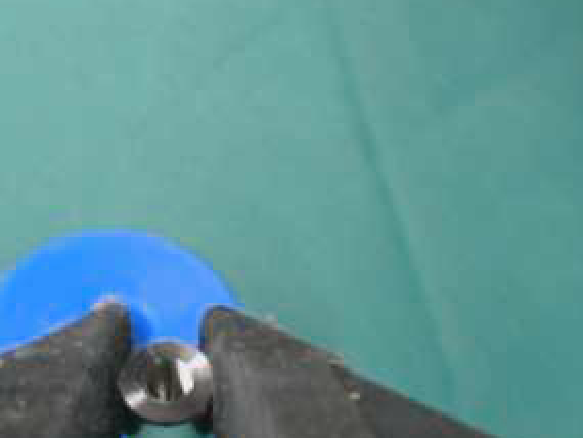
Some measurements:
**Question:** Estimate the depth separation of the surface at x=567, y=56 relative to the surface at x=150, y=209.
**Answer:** 5.6 centimeters

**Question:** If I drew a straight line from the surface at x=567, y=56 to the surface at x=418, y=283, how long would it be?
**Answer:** 9.6 centimeters

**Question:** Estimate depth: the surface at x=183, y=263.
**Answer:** 25.5 centimeters

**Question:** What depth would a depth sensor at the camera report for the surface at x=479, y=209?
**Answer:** 33.8 centimeters

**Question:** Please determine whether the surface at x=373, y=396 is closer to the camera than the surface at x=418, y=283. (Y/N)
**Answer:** Y

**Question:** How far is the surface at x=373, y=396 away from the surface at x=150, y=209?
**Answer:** 21.4 centimeters

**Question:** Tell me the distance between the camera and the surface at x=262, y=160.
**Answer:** 33.8 centimeters

